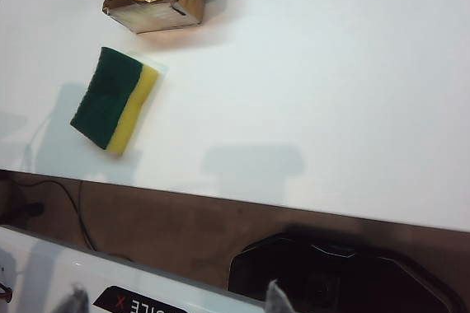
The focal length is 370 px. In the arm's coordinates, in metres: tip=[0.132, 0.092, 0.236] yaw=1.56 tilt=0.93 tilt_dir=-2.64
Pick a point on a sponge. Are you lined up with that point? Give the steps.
Sponge: at (122, 83)
Spot straight below the gripper: (443, 240)
Error right in the image ≈ -0.235 m
Error up in the image ≈ 0.166 m
Image right, in the arm's axes = (cos(yaw), sin(yaw)) = (cos(1.56), sin(1.56)) = (0.011, 1.000)
Image up, in the arm's axes = (-sin(yaw), cos(yaw)) = (-1.000, 0.011)
Move = error right · image right + error up · image up = -0.235 · (0.011, 1.000) + 0.166 · (-1.000, 0.011) = (-0.169, -0.233) m
Target = tip + move = (0.132, 0.092) + (-0.169, -0.233) = (-0.037, -0.141) m
Distance to move = √((-0.169)² + (-0.233)²) = 0.288 m
Lined up (within 0.02 m)? 0.288 ≥ 0.02, so no
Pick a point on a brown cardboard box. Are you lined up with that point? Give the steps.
Brown cardboard box: at (158, 10)
Spot straight below the gripper: (443, 240)
Error right in the image ≈ -0.173 m
Error up in the image ≈ 0.227 m
Image right, in the arm's axes = (cos(yaw), sin(yaw)) = (cos(1.56), sin(1.56)) = (0.011, 1.000)
Image up, in the arm's axes = (-sin(yaw), cos(yaw)) = (-1.000, 0.011)
Move = error right · image right + error up · image up = -0.173 · (0.011, 1.000) + 0.227 · (-1.000, 0.011) = (-0.229, -0.171) m
Target = tip + move = (0.132, 0.092) + (-0.229, -0.171) = (-0.097, -0.079) m
Distance to move = √((-0.229)² + (-0.171)²) = 0.286 m
Lined up (within 0.02 m)? 0.286 ≥ 0.02, so no
